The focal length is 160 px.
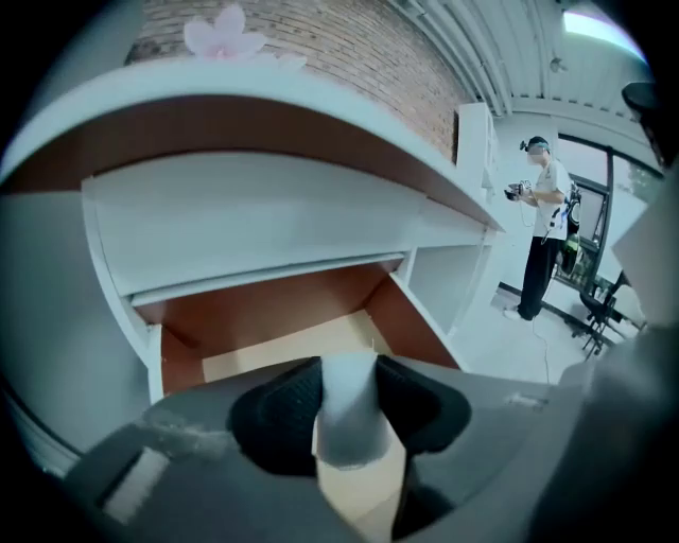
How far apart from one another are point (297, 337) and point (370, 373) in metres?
0.170

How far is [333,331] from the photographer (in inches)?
9.81

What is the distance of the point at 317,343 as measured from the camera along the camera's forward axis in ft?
0.757

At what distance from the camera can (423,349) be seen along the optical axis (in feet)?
0.625

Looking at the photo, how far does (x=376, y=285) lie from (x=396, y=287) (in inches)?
1.17

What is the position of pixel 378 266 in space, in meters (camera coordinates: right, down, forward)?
(0.043, -0.009, 0.192)

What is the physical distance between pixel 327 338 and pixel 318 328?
0.022 metres

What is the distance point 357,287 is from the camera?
0.680 feet

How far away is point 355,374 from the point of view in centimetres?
8.7

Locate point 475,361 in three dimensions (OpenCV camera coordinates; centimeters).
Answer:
(85.6, 56.3, 77.8)

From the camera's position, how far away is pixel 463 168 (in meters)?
1.037

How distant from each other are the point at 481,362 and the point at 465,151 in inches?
65.11

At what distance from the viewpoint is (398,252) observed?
208 millimetres

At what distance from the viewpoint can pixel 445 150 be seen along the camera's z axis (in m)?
1.021

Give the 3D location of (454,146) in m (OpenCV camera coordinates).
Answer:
(1.048, -1.194, 1.082)

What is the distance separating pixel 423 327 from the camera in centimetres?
19.0
